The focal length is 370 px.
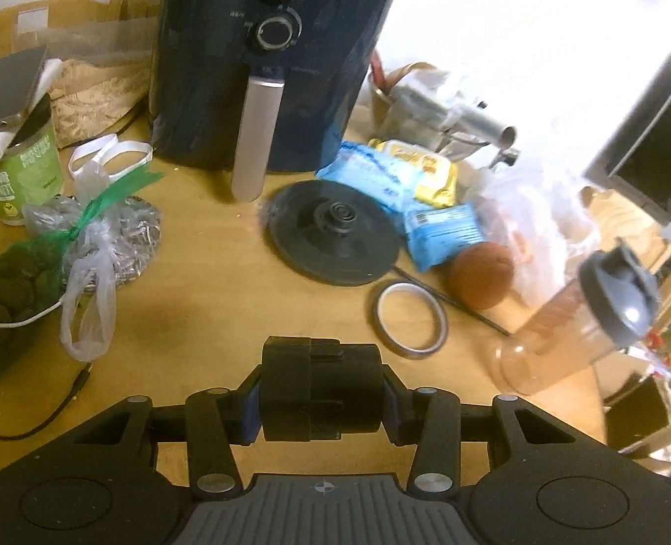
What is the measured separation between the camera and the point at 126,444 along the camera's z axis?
0.066 metres

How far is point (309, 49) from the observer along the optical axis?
0.284m

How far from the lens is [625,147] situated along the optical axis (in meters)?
0.776

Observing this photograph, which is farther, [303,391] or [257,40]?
[257,40]

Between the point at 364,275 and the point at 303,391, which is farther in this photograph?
the point at 364,275

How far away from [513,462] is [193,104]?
0.369m

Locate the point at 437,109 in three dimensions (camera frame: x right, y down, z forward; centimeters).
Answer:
(11.9, -19.2, 39.4)

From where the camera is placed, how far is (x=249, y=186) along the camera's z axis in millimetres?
326

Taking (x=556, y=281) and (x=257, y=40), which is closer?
(x=257, y=40)

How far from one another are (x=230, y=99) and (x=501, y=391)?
38.3 centimetres

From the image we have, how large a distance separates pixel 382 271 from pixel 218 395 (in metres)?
0.266

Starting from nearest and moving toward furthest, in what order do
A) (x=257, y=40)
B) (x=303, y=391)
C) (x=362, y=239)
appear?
(x=303, y=391) < (x=257, y=40) < (x=362, y=239)

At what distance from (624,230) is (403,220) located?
459 millimetres

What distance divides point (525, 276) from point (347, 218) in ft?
0.758

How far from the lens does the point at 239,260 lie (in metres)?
0.322

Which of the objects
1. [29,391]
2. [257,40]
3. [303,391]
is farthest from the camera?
[257,40]

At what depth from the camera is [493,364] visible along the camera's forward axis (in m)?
0.338

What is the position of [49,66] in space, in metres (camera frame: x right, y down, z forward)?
(-0.267, -0.200, 0.229)

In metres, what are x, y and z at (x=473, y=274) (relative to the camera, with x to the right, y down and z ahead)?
(0.139, 0.001, 0.356)

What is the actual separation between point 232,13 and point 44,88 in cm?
18.0

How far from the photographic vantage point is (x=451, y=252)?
38.9 centimetres

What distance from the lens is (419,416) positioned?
94mm

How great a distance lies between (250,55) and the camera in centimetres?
27.8
